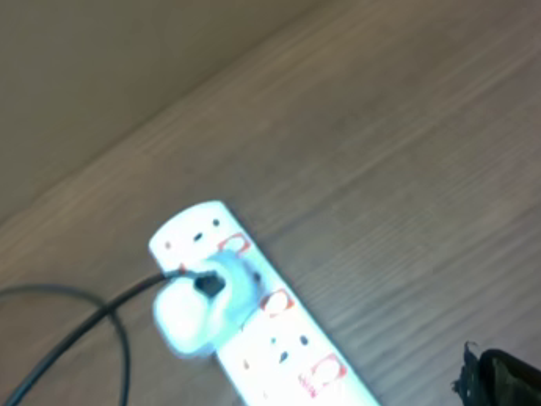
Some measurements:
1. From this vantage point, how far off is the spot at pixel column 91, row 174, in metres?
The spot at pixel column 91, row 174 sits about 0.472 m away.
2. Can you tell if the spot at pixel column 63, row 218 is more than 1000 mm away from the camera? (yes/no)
No.
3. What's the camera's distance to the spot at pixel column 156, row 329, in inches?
15.3 in from the camera.
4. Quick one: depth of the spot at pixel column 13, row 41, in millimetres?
It's 350 mm away.
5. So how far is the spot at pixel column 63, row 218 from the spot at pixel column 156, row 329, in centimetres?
15.0 cm
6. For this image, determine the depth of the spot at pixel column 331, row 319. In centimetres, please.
36.0 cm from the camera.
